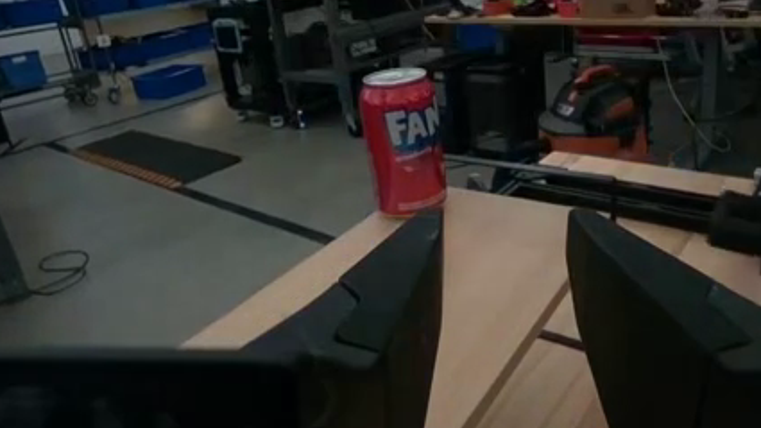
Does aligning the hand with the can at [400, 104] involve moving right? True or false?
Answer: false
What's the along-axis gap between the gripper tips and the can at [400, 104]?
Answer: 35.5 cm
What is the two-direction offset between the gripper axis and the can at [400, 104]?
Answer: left: 5.8 cm, down: 8.0 cm
